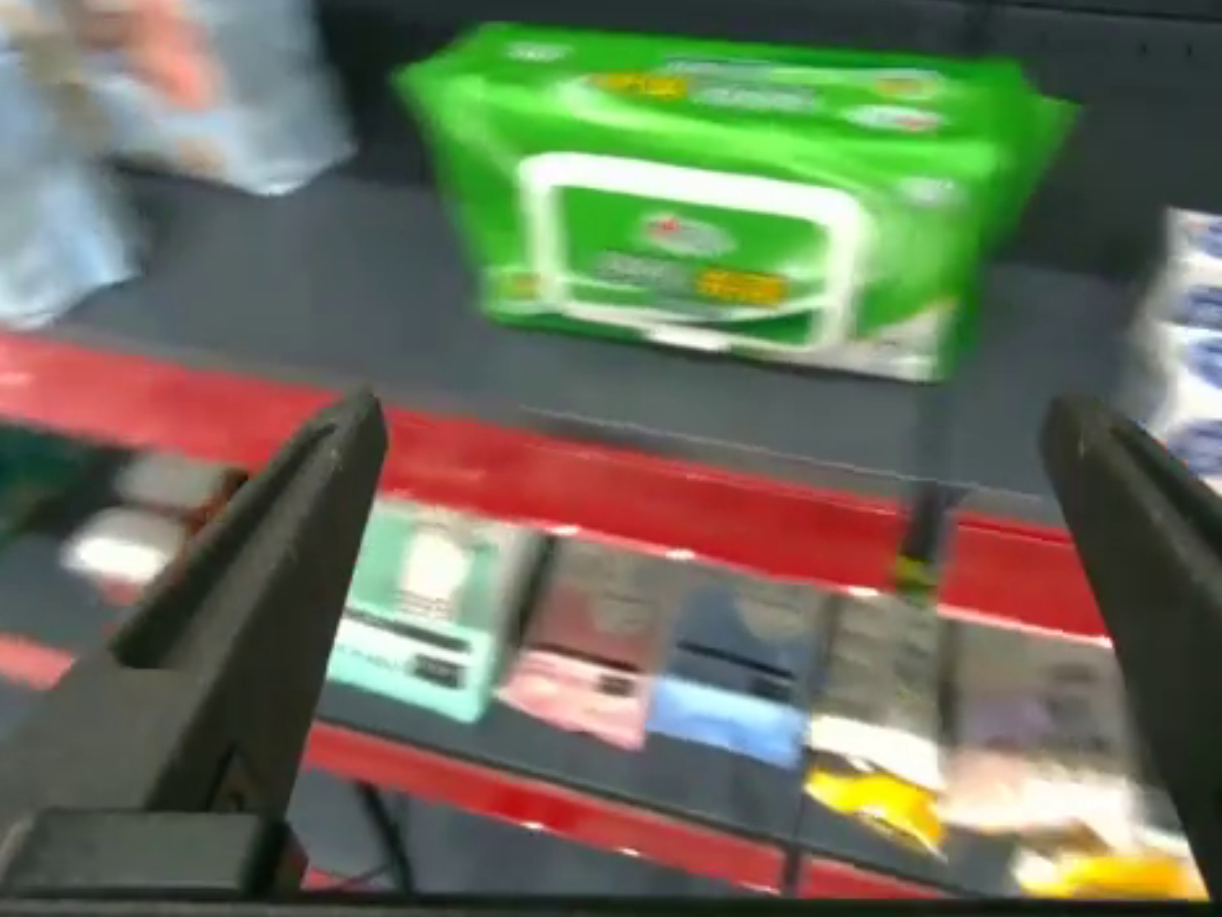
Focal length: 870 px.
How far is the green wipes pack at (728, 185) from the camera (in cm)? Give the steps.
Actual span ~ 10.7 cm
Opposite edges: (717, 351), (739, 46)
Span in pixels = sqrt((739 - 717)**2 + (351 - 46)**2) = 306 px
Distance from the camera = focal length * actual span / span in pixels = 870 * 10.7 / 306 = 30.4 cm
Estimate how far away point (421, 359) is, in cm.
35.1
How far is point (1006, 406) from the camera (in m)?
0.323
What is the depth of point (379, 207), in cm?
42.8
